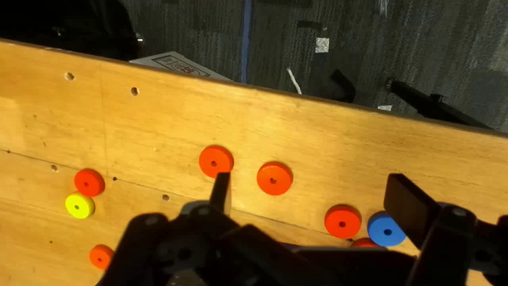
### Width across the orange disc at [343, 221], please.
3.7cm

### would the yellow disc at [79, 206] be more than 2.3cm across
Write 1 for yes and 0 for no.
1

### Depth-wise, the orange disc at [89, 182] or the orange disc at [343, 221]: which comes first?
the orange disc at [343, 221]

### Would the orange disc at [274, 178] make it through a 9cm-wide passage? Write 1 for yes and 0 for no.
1

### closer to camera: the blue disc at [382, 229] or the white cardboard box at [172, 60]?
the blue disc

